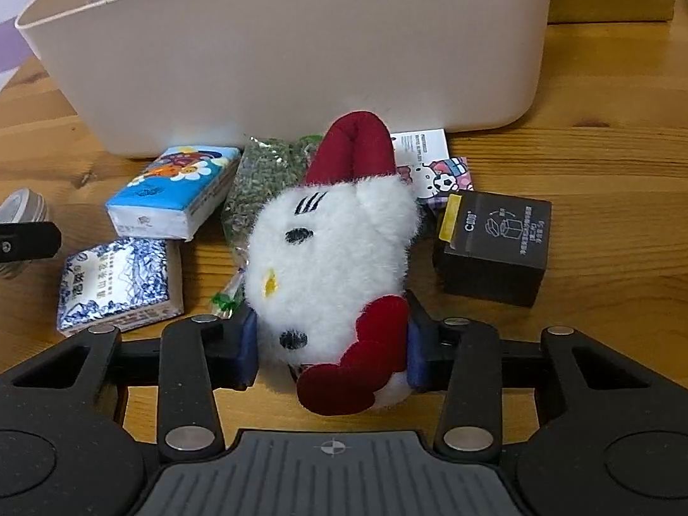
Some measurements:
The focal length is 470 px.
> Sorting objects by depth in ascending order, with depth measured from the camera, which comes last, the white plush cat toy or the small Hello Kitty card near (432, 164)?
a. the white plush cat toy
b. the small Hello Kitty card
b
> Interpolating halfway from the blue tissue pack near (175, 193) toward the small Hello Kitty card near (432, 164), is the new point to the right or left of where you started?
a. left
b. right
b
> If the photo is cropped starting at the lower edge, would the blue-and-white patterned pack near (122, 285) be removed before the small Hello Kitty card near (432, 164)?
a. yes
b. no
a
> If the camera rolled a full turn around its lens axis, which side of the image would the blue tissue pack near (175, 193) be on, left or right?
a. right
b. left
b
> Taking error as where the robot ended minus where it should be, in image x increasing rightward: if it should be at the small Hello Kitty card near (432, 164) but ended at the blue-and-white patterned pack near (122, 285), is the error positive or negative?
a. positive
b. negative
b
